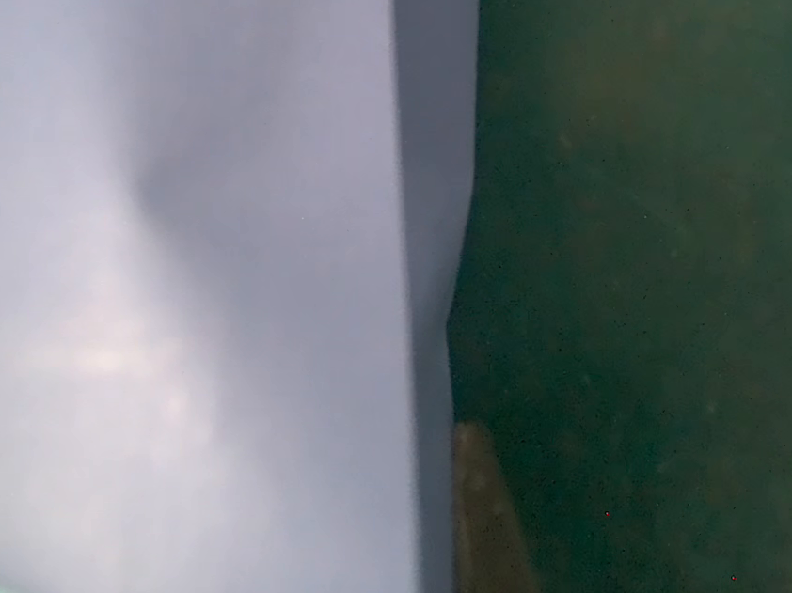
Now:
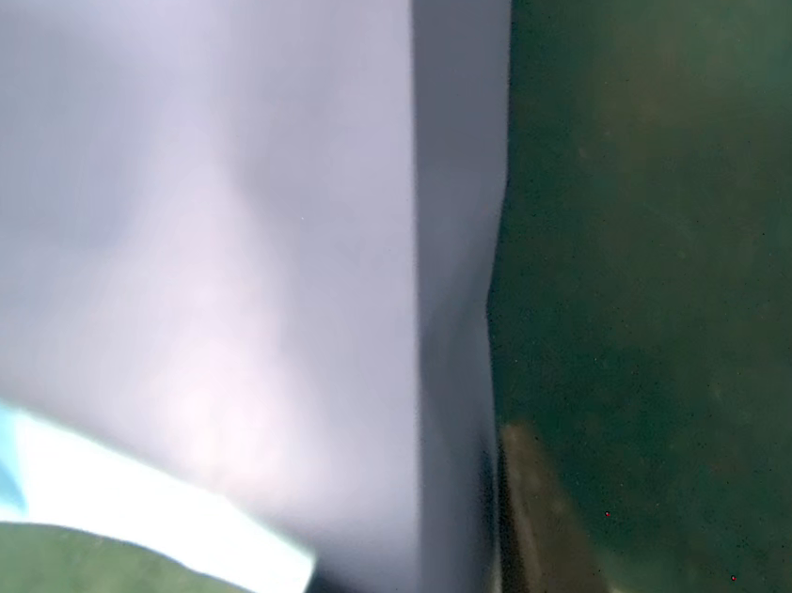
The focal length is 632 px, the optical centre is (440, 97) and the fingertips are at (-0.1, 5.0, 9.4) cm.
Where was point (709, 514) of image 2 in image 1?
[700, 541]
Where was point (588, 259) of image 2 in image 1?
[568, 259]
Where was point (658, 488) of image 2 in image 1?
[646, 513]
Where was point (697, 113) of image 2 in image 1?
[691, 96]
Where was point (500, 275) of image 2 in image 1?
[466, 280]
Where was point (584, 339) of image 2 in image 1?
[563, 348]
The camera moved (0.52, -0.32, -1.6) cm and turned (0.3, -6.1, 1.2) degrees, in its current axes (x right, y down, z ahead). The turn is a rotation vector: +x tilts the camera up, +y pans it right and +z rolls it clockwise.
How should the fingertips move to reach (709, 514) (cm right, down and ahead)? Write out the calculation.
In image 1: (700, 541)
Lens distortion: small
With the camera's turn undone = (700, 541) rotated by (-0.3, 6.1, -1.2) degrees = (794, 563)
Parallax in x = 794 - 709 = 85 px
Pixels from centre = 794 - 440 = 354 px
Depth = (focal length · move right - pixels from centre · move ahead) / parallax = (632 · 0.52 - 354 · (-1.6)) / 85 = (328.64 - (-566.4)) / 85 = 895.04 / 85 = 10.5 cm
Right of the camera ≈ 4.5 cm
Down from the camera ≈ 6.5 cm
From the fingertips = (right, down, depth) - fingertips = (4.5, 6.5, 10.5) - (-0.1, 5.0, 9.4) = (4.6, 1.5, 1.1) cm
Between the fingers? maybe
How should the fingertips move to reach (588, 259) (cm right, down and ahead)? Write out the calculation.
In image 1: (568, 259)
Lens distortion: small
With the camera's turn undone = (568, 259) rotated by (-0.3, 6.1, -1.2) degrees = (644, 264)
Parallax in x = 644 - 588 = 56 px
Pixels from centre = 644 - 440 = 204 px
Depth = (focal length · move right - pixels from centre · move ahead) / parallax = (632 · 0.52 - 204 · (-1.6)) / 56 = (328.64 - (-326.4)) / 56 = 655.04 / 56 = 11.7 cm
Right of the camera ≈ 2.7 cm
Down from the camera ≈ 2.8 cm
From the fingertips = (right, down, depth) - fingertips = (2.7, 2.8, 11.7) - (-0.1, 5.0, 9.4) = (2.8, -2.2, 2.3) cm
Between the fingers? no
